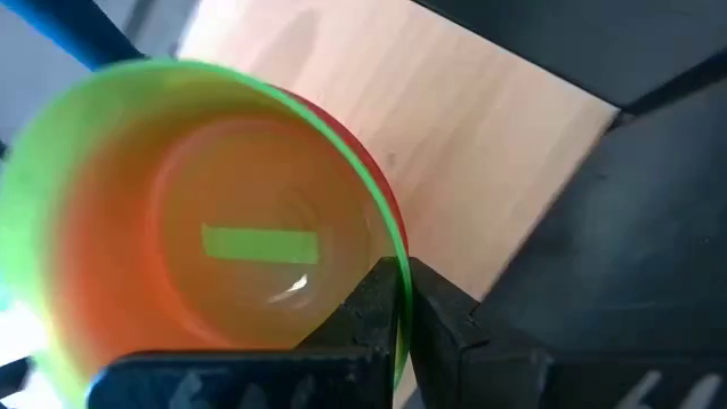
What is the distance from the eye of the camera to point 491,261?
0.155 meters

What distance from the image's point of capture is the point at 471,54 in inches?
5.96

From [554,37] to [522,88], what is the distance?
32 millimetres

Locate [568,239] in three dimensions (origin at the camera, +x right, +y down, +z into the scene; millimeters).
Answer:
(105, 18, 188)

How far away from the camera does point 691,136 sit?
16.6 centimetres

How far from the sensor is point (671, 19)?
0.481 feet

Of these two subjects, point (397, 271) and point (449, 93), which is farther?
point (449, 93)

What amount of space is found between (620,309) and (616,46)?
12.3cm

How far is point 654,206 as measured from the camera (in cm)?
17.4

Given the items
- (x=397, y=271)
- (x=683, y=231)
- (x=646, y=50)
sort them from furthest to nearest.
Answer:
(x=683, y=231) → (x=646, y=50) → (x=397, y=271)

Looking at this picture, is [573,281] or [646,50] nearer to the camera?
[646,50]

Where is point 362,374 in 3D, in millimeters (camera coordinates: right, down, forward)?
(0, 16, 35)

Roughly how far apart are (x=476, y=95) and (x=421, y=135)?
1.08 inches

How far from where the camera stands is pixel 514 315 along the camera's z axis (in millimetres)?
196

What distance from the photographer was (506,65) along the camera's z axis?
0.484ft

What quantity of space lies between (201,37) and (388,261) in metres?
0.160

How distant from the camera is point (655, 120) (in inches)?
6.65

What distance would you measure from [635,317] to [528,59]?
0.135 meters

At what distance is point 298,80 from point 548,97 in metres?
0.109

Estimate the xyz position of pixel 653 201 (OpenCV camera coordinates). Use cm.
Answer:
(13.9, -0.1, 17.4)

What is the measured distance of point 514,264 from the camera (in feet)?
0.543

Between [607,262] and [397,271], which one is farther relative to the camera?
[607,262]

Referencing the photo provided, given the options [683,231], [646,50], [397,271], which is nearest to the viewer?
[397,271]
